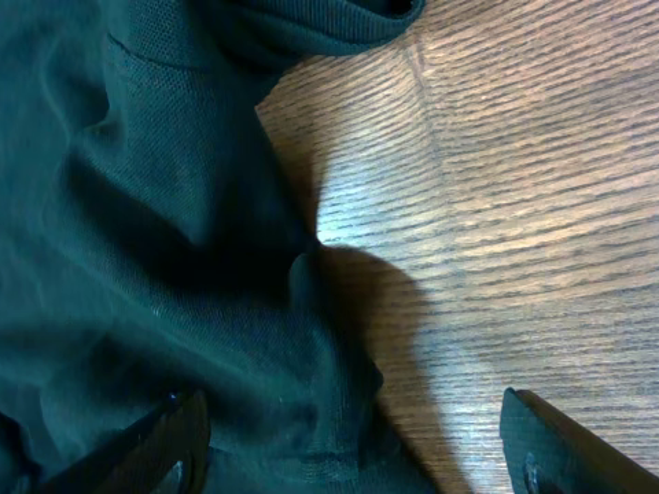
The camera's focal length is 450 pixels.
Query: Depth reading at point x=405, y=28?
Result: 122mm
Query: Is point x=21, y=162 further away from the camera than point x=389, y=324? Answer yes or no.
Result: Yes
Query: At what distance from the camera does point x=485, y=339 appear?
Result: 126mm
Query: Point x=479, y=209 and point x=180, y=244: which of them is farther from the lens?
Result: Point x=180, y=244
